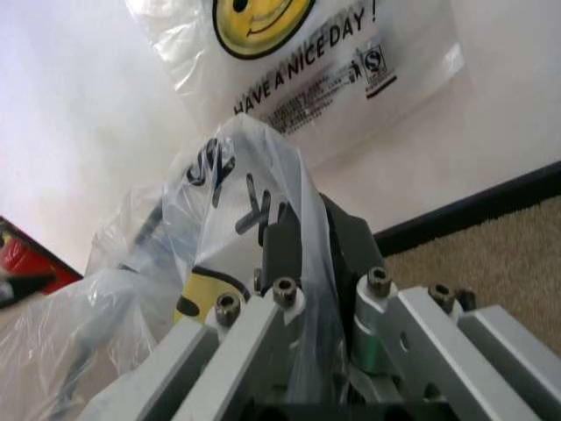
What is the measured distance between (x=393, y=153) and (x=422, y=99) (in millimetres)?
88

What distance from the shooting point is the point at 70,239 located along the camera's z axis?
0.702 m

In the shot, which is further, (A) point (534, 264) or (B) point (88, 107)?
(B) point (88, 107)

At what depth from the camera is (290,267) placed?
0.333 ft

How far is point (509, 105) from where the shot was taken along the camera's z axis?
1.188 feet

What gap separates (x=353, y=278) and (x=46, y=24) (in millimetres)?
512

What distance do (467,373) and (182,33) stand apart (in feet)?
1.223

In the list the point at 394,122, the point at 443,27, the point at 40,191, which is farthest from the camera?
the point at 40,191

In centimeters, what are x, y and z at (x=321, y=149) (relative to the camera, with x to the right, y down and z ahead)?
(6.2, -6.8, 41.0)

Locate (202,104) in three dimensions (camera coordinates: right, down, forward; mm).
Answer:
(-106, -111, 391)

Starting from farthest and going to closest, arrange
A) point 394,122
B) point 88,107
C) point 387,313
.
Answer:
point 88,107 > point 394,122 > point 387,313

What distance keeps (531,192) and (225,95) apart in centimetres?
46.2

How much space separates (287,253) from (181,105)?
1.274ft

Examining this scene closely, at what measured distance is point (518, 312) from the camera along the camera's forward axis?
1.291ft

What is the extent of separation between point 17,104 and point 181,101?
310mm

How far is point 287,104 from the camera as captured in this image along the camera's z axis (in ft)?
1.250

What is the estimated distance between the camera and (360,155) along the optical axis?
44.0 centimetres

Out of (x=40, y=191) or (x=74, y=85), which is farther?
(x=40, y=191)

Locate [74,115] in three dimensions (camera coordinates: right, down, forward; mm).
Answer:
(-348, -124, 480)

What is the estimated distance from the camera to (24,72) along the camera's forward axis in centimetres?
44.7

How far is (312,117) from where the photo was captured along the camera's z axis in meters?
0.386

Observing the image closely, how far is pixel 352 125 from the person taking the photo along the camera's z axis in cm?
38.0
